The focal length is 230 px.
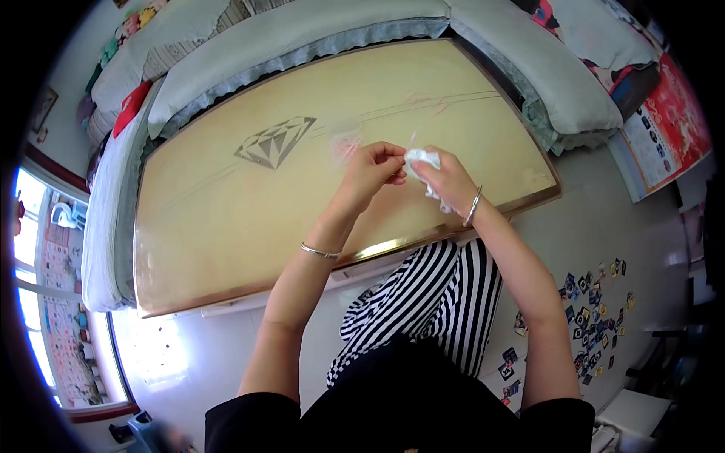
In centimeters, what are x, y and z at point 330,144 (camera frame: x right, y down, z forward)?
(-8.5, -19.0, 47.6)

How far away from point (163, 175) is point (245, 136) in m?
0.349

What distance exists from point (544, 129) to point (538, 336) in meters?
0.850

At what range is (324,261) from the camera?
1.051 ft

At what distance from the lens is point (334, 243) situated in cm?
31.7

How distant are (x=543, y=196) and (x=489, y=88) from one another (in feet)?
1.082

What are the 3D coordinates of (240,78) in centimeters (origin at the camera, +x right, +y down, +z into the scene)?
(-65.6, -78.2, 85.1)

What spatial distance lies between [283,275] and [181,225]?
40.9 cm

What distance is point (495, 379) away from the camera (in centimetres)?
71.9

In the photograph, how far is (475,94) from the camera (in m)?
0.488

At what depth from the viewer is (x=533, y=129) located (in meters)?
0.670

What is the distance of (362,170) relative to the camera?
0.303 meters

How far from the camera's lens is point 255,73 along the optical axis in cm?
86.7

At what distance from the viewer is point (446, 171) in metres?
0.289

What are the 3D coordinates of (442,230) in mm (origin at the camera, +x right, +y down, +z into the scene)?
(159, -3, 487)

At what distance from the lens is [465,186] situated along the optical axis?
287mm
